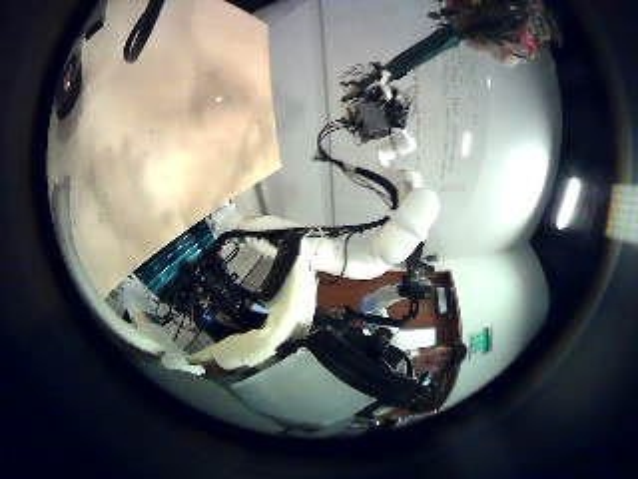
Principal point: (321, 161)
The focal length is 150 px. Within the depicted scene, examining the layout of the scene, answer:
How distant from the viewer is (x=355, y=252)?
33.1cm

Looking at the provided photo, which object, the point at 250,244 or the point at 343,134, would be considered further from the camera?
the point at 343,134

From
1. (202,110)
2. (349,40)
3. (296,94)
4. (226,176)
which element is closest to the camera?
(202,110)

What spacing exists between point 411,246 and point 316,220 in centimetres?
123.4

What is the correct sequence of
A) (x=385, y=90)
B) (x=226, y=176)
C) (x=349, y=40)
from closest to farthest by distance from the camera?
1. (x=385, y=90)
2. (x=226, y=176)
3. (x=349, y=40)

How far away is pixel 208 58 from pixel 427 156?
127.5 cm

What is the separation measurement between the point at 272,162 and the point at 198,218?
16.66 inches

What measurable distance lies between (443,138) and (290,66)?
4.093 feet

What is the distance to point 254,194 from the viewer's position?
1526mm

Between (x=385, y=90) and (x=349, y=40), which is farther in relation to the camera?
(x=349, y=40)

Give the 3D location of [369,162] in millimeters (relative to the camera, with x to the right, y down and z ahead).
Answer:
(356, 6, 1078)

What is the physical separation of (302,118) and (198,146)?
86.9 cm

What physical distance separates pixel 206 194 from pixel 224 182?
0.080 metres

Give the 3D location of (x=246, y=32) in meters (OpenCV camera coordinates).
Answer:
(-0.314, -0.540, 0.460)

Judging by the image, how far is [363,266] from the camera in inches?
12.36

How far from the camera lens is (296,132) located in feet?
3.963

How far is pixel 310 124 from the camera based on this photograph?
1.148 m

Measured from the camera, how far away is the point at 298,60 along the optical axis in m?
1.020

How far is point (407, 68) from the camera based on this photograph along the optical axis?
0.767ft

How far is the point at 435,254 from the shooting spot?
3.553 ft

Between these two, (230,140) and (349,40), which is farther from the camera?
(349,40)

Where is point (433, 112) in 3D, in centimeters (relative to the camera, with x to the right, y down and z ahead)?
(74.1, -32.4, 82.1)

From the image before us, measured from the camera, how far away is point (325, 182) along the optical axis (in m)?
1.253
